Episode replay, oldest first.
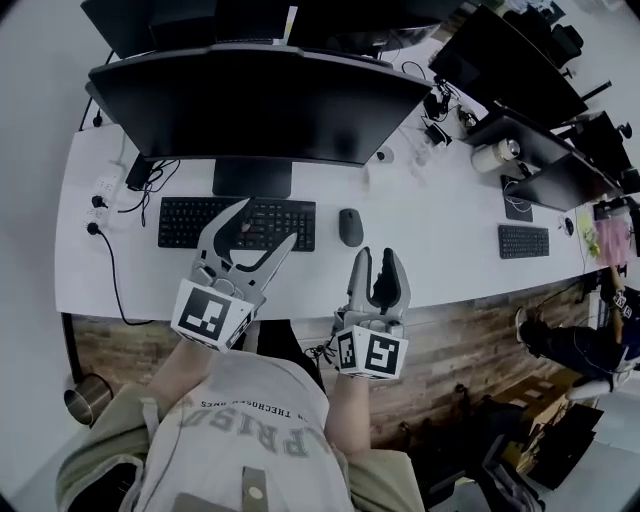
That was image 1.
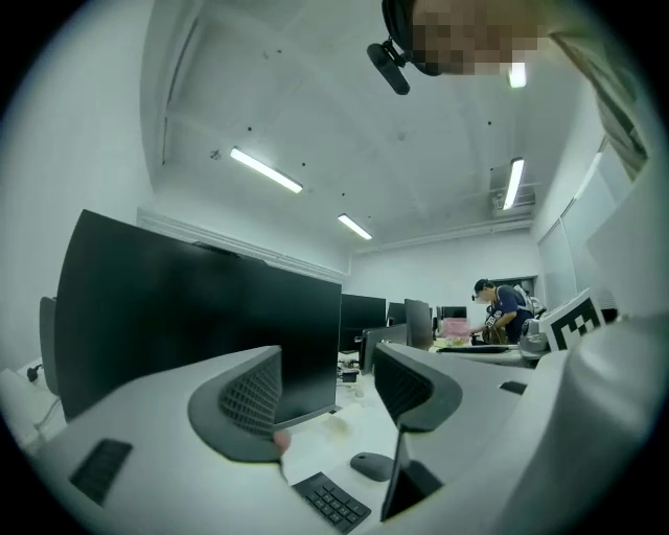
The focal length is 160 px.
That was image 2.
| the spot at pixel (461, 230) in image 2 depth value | 3.33 m |
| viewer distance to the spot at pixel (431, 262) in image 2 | 3.81 m |
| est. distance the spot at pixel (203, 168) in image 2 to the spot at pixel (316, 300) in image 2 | 3.83 m |
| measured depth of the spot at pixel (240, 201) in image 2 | 2.95 m |
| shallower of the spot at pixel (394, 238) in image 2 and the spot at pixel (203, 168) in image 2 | the spot at pixel (203, 168) in image 2 |
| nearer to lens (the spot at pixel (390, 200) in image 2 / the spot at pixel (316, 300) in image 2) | the spot at pixel (316, 300) in image 2 |
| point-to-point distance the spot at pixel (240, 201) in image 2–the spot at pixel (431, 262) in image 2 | 4.83 m |
